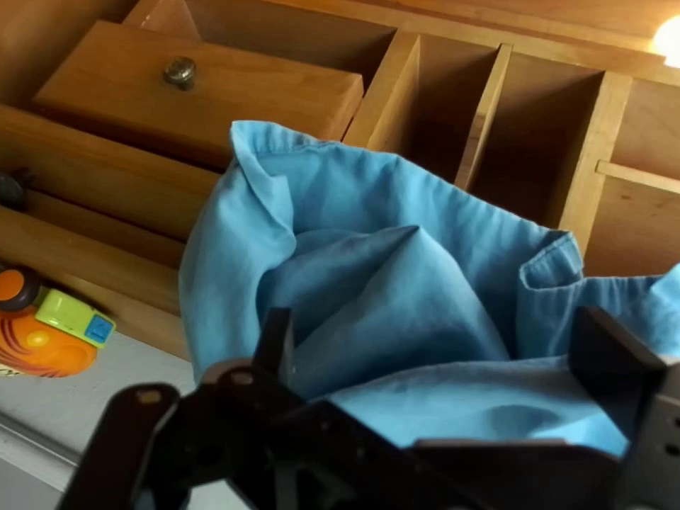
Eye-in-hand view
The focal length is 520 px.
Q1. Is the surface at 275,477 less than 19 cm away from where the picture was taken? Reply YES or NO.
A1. YES

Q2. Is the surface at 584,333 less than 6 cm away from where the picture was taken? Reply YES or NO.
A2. NO

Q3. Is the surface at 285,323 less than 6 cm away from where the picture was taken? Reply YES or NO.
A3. NO

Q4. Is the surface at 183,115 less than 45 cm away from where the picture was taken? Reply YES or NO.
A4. YES

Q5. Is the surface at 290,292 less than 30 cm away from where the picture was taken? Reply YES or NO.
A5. YES

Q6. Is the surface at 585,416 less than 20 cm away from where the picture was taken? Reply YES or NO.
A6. YES

